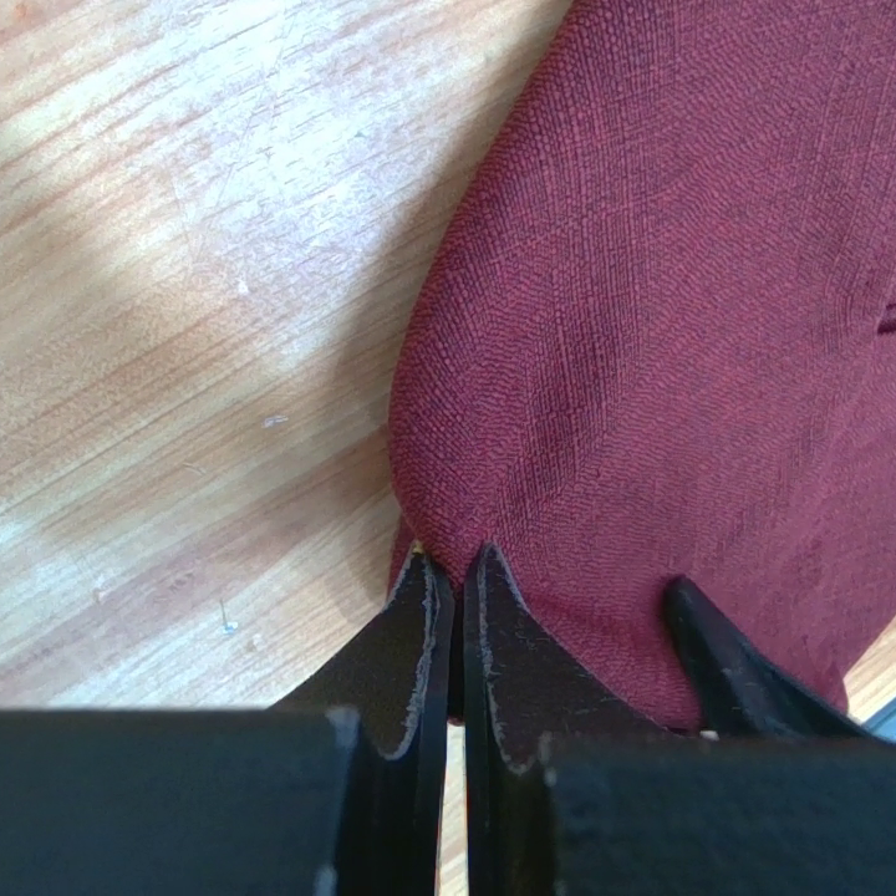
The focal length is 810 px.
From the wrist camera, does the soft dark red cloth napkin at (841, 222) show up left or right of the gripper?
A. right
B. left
A.

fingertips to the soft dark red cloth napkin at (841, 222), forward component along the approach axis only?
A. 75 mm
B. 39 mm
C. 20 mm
A.

